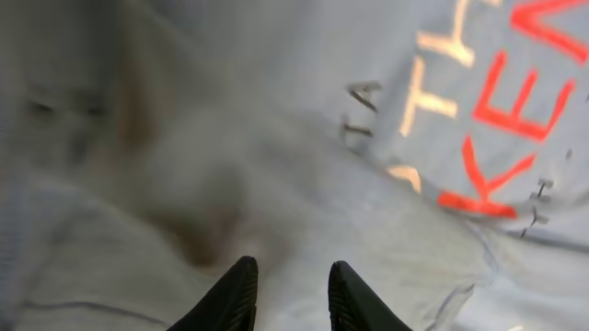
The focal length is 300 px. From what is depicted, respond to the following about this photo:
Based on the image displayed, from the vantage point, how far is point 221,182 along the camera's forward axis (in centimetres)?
11.4

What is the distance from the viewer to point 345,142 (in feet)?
0.412

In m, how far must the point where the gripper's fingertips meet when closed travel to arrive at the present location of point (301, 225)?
0.038

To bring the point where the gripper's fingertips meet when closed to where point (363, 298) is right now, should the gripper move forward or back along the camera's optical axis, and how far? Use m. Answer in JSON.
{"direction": "back", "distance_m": 0.028}

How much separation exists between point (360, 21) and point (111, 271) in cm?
13.4

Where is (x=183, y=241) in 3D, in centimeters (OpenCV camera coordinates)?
(-4.4, 2.9, 11.7)

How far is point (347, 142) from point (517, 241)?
0.140 meters

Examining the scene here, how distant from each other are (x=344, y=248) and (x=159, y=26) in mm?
118

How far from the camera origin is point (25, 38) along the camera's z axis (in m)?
0.085

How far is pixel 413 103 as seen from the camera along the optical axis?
0.129 metres

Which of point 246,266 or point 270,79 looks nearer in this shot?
point 246,266

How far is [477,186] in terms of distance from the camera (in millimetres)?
157

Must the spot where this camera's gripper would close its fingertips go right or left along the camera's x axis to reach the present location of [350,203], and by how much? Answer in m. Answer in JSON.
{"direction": "right", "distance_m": 0.026}

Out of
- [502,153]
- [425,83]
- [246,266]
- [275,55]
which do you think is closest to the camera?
[246,266]

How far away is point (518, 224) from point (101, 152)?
21.8 centimetres

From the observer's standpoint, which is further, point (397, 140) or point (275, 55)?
point (397, 140)

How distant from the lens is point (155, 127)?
4.01 inches

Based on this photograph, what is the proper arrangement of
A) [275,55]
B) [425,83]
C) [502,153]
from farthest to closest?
[502,153] → [425,83] → [275,55]

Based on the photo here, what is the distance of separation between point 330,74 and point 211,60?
4.4 cm

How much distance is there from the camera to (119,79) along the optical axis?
0.095 metres

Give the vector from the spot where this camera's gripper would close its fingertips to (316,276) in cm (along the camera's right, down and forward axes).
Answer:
(1.1, 1.9, 4.8)

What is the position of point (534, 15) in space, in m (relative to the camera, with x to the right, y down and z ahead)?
(0.105, -0.067, 0.131)

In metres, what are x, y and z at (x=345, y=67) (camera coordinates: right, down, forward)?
(0.019, -0.038, 0.115)

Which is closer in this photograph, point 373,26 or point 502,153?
point 373,26

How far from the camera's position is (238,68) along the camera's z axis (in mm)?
104

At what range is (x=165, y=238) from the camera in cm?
11.4

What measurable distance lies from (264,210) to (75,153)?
0.069 metres
